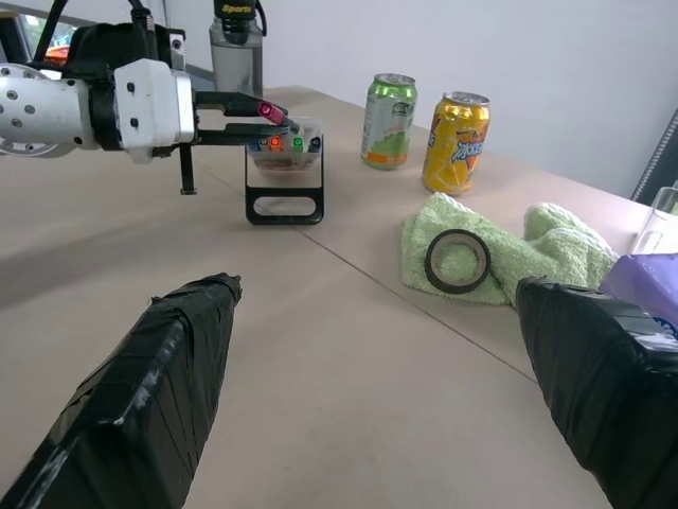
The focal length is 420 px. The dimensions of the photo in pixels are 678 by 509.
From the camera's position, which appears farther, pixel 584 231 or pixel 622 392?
pixel 584 231

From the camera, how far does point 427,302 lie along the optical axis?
342mm

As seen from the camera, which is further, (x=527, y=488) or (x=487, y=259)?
(x=487, y=259)

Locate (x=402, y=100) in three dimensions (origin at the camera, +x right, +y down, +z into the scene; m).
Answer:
(0.082, -0.185, 0.504)

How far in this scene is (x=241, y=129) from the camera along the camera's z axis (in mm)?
330

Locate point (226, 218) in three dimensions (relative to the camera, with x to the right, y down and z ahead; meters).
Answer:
(-0.109, -0.036, 0.424)

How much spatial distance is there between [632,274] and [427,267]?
0.460 ft

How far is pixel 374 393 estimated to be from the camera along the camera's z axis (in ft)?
0.859

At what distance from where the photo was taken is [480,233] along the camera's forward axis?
0.360m

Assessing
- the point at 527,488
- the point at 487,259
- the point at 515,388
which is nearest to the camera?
the point at 527,488

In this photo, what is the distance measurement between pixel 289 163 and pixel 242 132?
0.283 feet

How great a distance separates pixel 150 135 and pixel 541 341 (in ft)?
0.821

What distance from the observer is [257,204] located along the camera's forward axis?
1.387ft

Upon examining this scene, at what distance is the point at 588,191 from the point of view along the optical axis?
55.7cm

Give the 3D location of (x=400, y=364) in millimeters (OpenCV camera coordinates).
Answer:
(45, 75, 285)

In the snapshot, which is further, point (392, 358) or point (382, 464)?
point (392, 358)

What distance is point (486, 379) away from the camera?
0.918 feet

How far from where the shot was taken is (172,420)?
0.065m

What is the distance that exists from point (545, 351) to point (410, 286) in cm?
27.0

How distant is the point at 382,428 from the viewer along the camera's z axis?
24.2 centimetres

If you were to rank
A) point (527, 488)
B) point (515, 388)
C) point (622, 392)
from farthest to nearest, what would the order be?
point (515, 388), point (527, 488), point (622, 392)

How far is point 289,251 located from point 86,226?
195mm

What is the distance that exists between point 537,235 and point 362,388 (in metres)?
0.222
